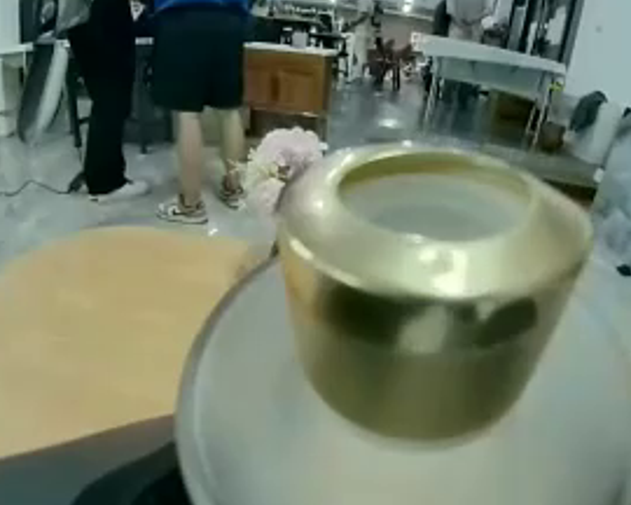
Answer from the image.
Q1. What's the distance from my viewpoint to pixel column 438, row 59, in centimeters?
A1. 261.1 cm

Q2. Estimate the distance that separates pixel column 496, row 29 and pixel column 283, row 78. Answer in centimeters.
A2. 476.0 cm

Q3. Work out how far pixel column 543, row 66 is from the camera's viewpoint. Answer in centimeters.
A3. 214.4 cm

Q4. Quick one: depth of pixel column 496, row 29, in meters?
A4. 4.528 m

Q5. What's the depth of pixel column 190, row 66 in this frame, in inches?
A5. 49.6 in

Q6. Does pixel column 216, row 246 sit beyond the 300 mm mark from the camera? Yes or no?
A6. yes

